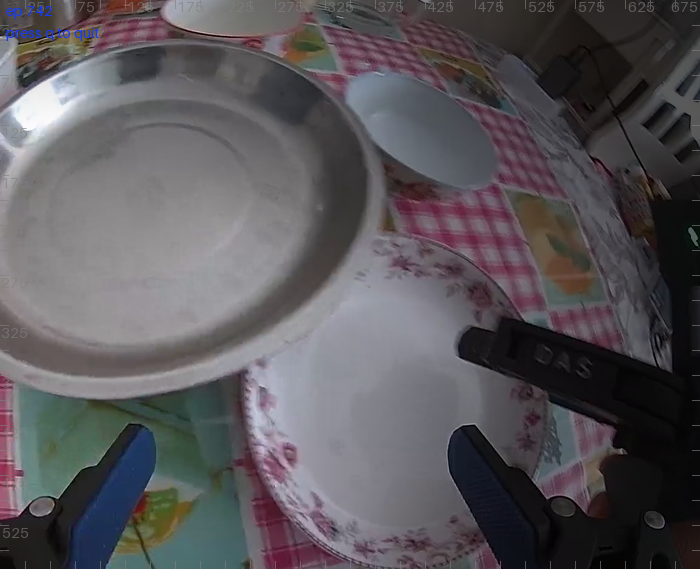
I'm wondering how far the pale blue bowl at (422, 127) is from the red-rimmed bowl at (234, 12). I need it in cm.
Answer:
approximately 20.3 cm
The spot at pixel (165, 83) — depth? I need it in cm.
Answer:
approximately 19.8 cm
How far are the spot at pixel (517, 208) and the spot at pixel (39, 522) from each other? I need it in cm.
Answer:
approximately 37.3 cm
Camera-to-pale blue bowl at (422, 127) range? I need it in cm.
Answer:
approximately 27.1 cm
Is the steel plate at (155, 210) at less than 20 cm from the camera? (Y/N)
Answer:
Y
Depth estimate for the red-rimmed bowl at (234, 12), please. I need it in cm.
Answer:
approximately 26.6 cm
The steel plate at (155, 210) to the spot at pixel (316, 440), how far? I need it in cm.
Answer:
approximately 14.1 cm
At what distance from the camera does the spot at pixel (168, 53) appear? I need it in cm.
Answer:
approximately 19.4 cm
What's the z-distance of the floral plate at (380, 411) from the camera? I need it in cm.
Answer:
approximately 18.8 cm
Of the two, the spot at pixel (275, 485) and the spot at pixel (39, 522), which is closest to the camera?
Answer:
the spot at pixel (39, 522)
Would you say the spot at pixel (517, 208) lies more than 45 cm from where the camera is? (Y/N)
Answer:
N
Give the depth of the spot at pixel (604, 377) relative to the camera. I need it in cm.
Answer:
approximately 10.0 cm
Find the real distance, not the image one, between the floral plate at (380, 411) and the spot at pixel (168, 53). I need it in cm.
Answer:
approximately 25.9 cm
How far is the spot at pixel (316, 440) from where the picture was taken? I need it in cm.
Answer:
approximately 16.9 cm
